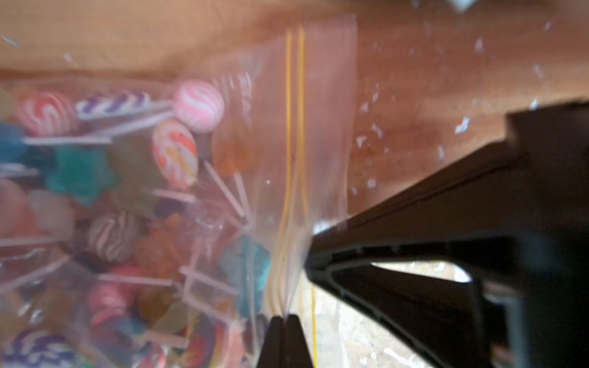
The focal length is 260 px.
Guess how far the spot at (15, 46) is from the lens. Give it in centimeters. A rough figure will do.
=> roughly 11 cm
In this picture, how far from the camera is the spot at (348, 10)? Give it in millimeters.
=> roughly 140 mm
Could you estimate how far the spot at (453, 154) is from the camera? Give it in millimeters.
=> roughly 159 mm
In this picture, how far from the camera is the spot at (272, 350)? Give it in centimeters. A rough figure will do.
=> roughly 8 cm
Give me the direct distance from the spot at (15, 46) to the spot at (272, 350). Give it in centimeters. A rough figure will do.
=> roughly 16 cm
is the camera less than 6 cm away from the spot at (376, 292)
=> no
